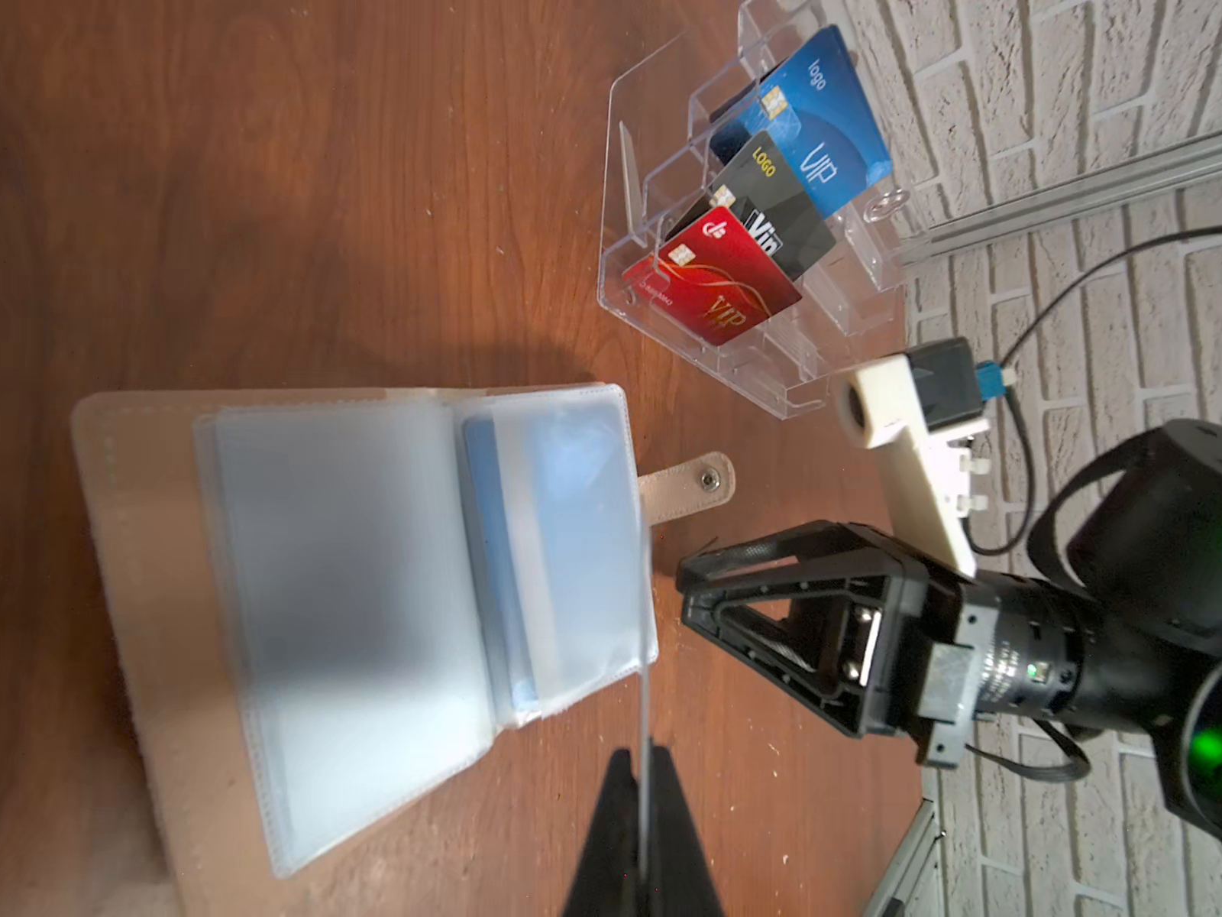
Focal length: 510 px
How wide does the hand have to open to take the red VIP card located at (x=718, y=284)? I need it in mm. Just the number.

53

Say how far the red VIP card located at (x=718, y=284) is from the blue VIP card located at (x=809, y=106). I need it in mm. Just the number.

76

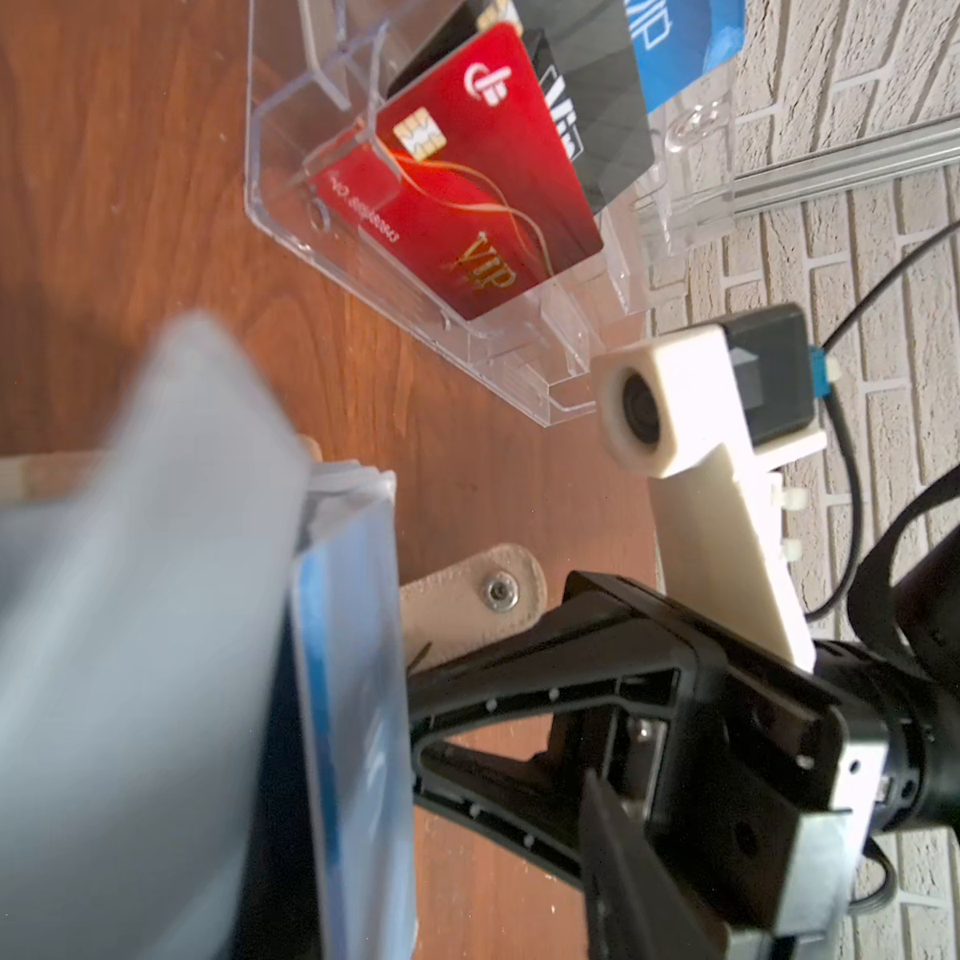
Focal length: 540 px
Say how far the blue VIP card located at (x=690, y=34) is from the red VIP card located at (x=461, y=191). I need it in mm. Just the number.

86

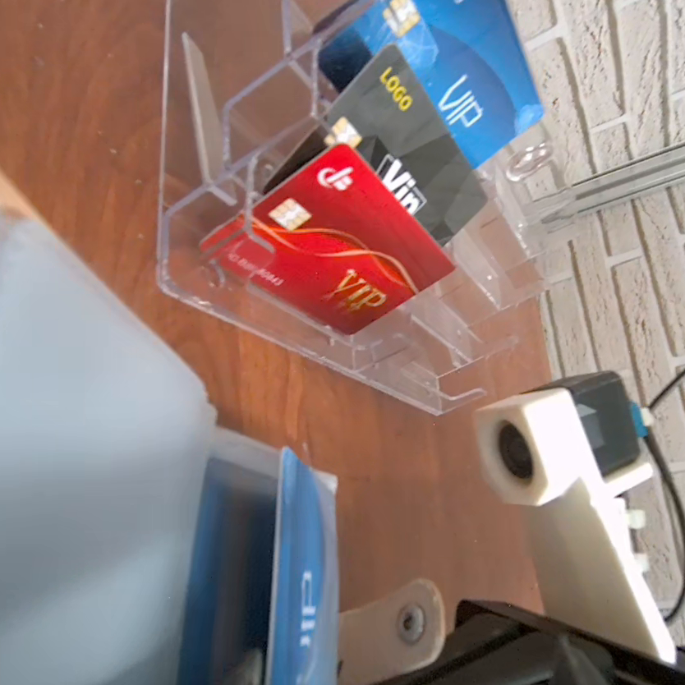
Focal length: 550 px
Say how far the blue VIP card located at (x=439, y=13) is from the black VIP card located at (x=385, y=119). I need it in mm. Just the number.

36

